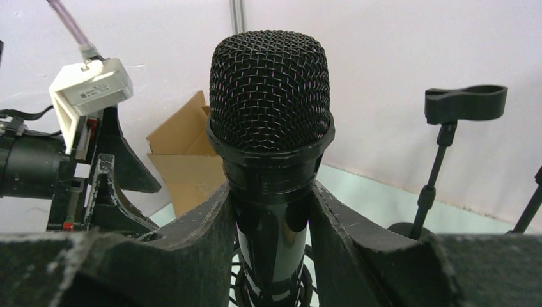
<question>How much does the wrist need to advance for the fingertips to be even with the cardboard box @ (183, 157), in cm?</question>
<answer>22.0 cm more.</answer>
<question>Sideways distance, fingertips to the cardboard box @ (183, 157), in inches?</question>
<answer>About 6.2 in left.</answer>
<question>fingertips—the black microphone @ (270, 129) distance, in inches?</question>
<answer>Distance is 2.6 in.</answer>
